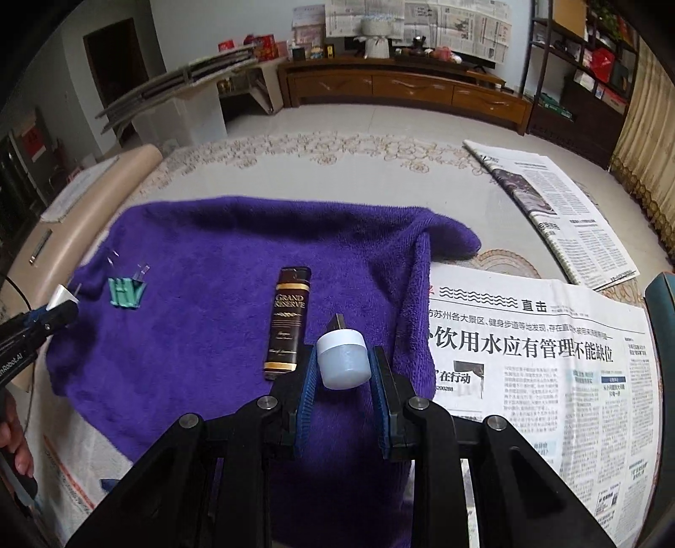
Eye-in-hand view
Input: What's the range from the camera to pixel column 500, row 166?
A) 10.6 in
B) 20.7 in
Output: A) 10.6 in
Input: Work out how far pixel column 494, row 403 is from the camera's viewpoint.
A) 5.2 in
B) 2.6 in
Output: A) 5.2 in
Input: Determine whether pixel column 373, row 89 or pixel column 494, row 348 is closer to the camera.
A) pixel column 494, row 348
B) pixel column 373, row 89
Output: A) pixel column 494, row 348
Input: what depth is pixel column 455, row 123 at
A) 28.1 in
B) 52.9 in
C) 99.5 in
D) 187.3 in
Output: B) 52.9 in
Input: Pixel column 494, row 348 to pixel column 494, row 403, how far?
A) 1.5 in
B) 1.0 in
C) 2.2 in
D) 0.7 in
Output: A) 1.5 in
